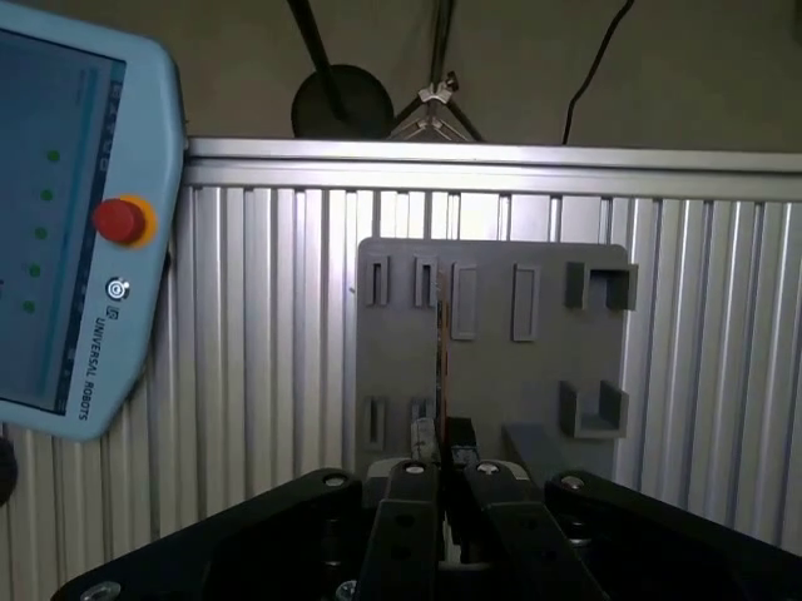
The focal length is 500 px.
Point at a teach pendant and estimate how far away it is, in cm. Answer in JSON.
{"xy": [63, 226], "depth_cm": 35.1}
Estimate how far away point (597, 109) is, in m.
1.153
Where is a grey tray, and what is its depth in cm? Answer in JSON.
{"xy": [488, 364], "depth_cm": 38.6}
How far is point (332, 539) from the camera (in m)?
0.108
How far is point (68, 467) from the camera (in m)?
0.403
